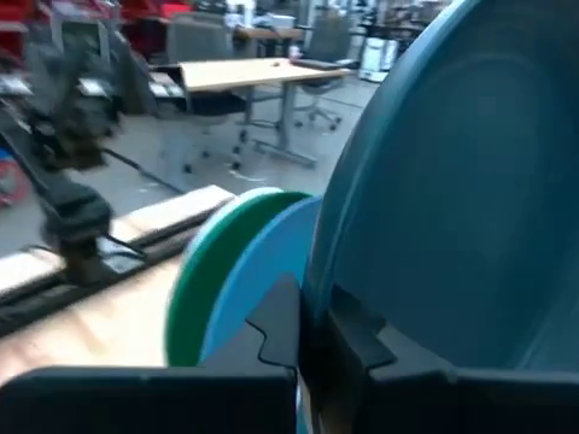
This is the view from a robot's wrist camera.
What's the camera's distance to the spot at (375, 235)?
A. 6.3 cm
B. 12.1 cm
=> B
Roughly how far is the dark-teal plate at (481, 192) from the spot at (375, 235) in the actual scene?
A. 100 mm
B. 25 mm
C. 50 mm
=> C
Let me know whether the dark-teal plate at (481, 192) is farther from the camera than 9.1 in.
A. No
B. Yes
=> A
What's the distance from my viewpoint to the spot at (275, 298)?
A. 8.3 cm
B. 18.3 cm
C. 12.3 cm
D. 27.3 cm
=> A
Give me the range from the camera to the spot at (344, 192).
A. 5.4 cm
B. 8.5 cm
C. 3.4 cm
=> B
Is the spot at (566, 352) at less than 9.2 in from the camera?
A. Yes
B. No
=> A
